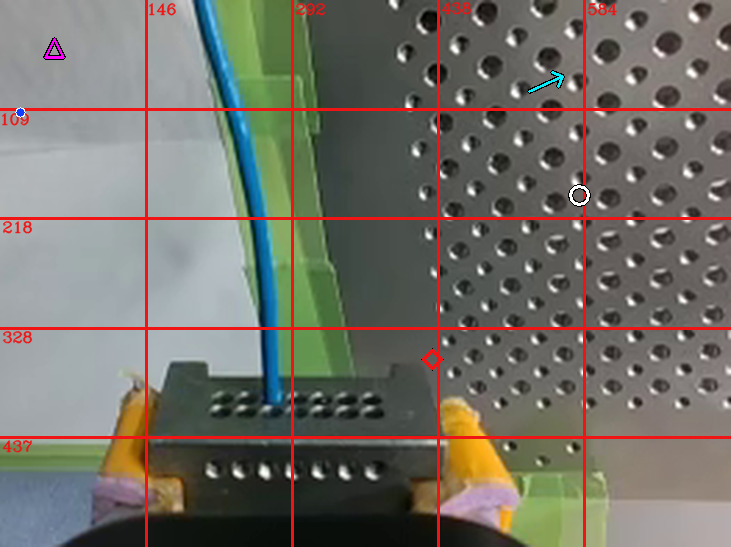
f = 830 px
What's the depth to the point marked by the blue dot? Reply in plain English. Somewhere near 37.3 centimetres.
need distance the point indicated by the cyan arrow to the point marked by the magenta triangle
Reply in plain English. It comes to 20.7 centimetres.
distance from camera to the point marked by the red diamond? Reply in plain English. Maybe 40.5 centimetres.
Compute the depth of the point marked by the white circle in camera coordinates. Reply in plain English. About 34.3 centimetres.
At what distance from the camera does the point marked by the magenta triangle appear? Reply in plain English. 34.8 centimetres.
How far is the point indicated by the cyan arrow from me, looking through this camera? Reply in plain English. It's roughly 31.6 centimetres from the lens.
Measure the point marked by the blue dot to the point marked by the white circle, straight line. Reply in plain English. Approximately 24.7 centimetres.
